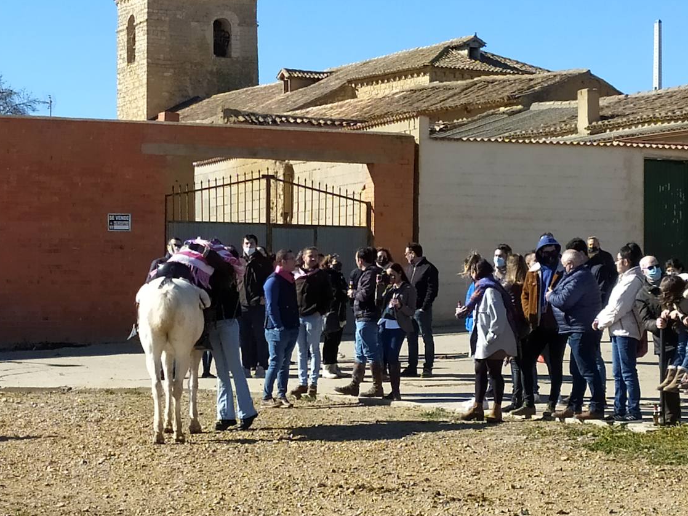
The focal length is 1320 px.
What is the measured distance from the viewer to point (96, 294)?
21.9 metres

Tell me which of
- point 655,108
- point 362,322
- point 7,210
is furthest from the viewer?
point 655,108

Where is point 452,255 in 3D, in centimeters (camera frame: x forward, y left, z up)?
(2450, -201, 5)

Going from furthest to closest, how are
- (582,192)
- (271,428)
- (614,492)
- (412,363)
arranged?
(582,192), (412,363), (271,428), (614,492)

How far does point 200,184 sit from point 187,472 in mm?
21063

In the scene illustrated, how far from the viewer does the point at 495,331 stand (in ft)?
39.4

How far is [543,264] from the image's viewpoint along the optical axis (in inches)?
514

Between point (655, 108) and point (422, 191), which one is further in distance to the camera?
point (655, 108)

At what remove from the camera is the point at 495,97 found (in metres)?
38.6

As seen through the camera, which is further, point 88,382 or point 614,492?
point 88,382

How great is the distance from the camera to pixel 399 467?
9719mm

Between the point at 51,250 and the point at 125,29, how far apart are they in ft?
153

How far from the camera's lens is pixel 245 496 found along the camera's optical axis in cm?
876

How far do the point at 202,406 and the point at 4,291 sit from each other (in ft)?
28.7

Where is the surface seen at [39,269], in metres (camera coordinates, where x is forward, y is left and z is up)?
(21.64, 4.98, -0.19)

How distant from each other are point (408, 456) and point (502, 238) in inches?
587

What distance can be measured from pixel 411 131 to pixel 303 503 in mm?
16518

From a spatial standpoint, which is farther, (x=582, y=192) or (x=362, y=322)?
(x=582, y=192)

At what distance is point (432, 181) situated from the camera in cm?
2433

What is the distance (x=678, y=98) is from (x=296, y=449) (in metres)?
22.7

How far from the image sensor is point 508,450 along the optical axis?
1044cm

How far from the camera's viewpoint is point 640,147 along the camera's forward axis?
25690 mm

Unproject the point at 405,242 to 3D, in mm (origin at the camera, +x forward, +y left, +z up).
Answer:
(24075, -1127, 292)
